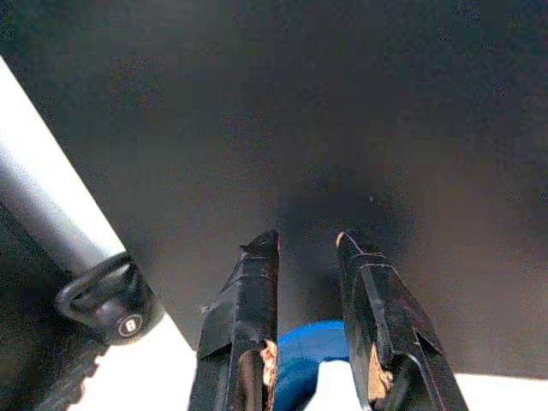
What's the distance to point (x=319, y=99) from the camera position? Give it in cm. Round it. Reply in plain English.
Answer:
33 centimetres or so.
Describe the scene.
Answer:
Two worn black gripper fingers reach in from the bottom over a large, plain dark surface. A curved blue object is partly visible between them at the lower edge. On the left, a small black object with a loop handle and a round mark sits by a bright white and silver strip.
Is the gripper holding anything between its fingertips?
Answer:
No, there is nothing between the fingertips.
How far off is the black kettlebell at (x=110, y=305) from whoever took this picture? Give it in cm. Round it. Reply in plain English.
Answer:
It's about 78 centimetres away.
